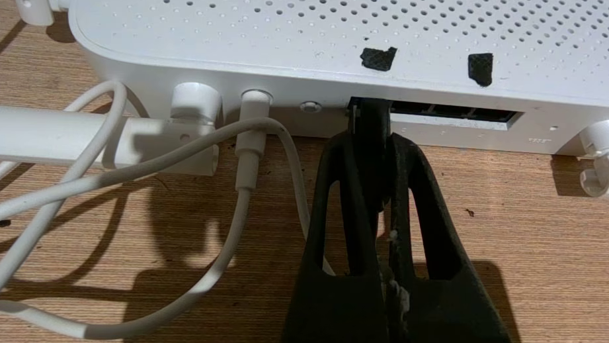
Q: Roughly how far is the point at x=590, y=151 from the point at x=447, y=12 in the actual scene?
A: 2.6 in
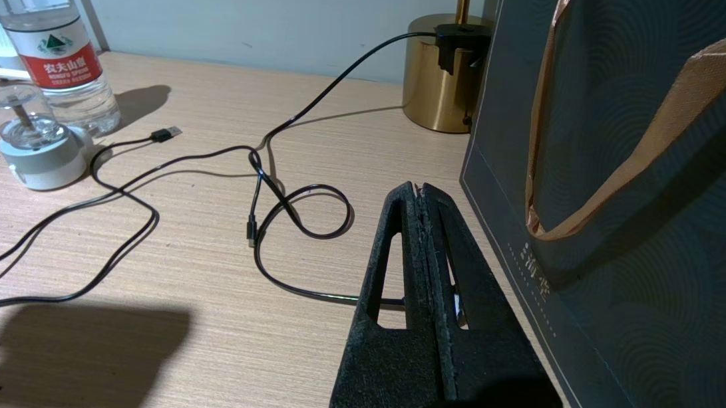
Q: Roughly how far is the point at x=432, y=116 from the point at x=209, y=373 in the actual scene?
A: 13.9 in
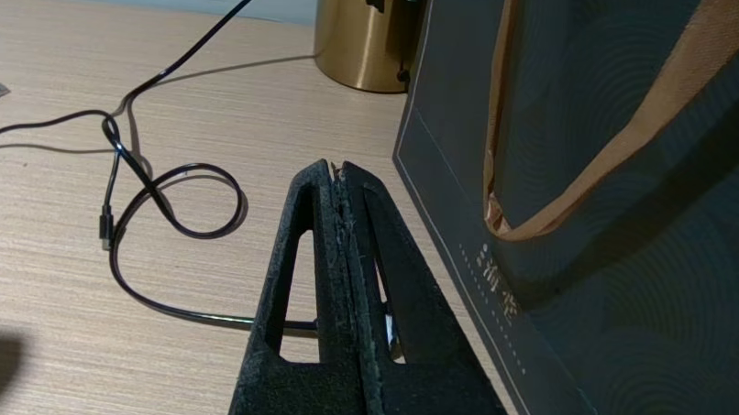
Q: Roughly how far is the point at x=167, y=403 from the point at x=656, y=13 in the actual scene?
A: 10.3 in
